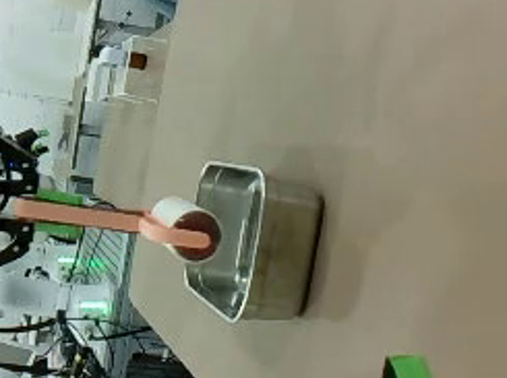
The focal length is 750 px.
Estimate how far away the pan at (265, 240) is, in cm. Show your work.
True size ≈ 11.7 cm
Opposite edges: (241, 321), (264, 172)
Size in the image = √((264 − 241)² + (321 − 172)²) = 151 px
Distance from the camera = focal length × true size / size in the image = 750 × 11.7 / 151 = 58.1 cm
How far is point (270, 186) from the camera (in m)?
0.57
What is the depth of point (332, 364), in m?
0.54
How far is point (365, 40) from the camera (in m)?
0.57
